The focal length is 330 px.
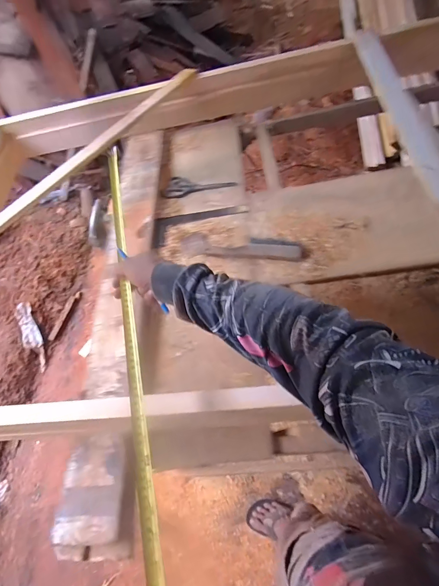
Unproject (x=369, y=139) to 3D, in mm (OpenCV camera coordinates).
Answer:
(894, -915, 1987)

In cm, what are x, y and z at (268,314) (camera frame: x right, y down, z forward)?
(5.2, 2.3, 34.9)

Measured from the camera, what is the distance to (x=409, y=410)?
21.8 cm

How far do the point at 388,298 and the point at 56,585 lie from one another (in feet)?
5.626

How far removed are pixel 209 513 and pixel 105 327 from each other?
35.46 inches

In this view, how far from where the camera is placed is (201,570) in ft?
3.771

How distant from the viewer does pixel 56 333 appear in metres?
1.809

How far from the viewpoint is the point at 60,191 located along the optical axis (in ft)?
7.149

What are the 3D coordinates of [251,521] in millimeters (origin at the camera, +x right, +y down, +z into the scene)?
(113, 803, 1169)

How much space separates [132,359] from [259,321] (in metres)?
0.212

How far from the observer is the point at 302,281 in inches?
29.40

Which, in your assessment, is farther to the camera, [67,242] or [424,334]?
[67,242]

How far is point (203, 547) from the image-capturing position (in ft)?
3.868

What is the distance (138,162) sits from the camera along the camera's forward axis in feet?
3.496

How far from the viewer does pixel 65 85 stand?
218.1 centimetres

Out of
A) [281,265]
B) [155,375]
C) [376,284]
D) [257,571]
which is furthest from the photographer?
[376,284]

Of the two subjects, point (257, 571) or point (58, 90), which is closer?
point (257, 571)

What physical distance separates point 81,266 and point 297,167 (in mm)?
1485

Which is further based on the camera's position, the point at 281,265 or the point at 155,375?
the point at 281,265

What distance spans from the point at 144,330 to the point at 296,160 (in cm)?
195.6

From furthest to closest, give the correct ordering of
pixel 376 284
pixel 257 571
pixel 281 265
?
pixel 376 284
pixel 257 571
pixel 281 265

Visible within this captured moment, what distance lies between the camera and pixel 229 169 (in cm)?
98.2

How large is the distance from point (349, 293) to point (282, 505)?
2.978ft
